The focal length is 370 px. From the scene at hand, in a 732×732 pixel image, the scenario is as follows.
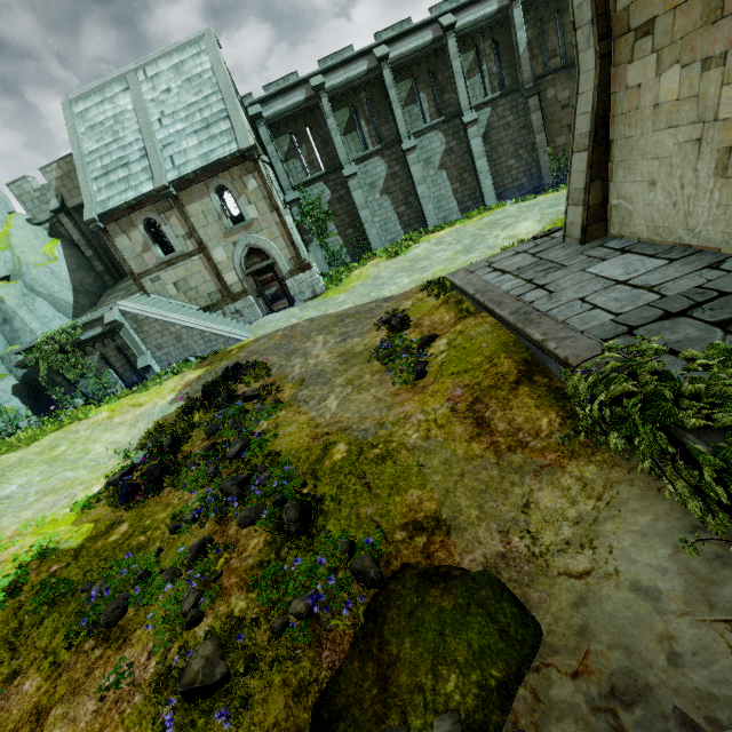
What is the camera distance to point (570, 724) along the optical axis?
9.49ft

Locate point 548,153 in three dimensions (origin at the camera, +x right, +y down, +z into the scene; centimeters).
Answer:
(1067, -1241, 2141)

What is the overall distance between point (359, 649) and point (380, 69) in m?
24.9

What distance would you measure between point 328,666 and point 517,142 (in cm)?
2609

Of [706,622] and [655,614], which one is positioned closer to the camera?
[706,622]

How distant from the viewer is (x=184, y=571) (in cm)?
605

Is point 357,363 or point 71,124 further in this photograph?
point 71,124

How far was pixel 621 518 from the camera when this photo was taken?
13.2 feet

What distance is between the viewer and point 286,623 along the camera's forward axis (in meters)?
4.59

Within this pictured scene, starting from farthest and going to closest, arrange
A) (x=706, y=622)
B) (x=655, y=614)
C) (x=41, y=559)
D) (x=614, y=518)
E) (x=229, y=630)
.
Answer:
(x=41, y=559), (x=229, y=630), (x=614, y=518), (x=655, y=614), (x=706, y=622)

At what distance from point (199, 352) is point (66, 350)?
6.23 metres

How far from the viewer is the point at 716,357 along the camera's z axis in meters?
4.21

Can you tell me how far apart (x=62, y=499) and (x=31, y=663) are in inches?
216

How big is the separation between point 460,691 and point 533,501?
234 centimetres

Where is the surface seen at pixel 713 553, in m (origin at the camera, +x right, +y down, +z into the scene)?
(3.15, 1.70, 3.33)

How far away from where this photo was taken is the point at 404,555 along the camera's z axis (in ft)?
16.1

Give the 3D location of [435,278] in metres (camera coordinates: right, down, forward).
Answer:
(2.84, -3.59, 15.02)

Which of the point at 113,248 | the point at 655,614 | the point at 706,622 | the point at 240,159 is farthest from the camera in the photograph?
the point at 113,248

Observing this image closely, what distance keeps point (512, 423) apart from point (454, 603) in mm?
2948

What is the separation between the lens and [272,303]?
2212 cm

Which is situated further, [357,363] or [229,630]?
[357,363]

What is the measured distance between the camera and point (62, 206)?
2095 centimetres

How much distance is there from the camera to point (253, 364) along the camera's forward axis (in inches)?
538
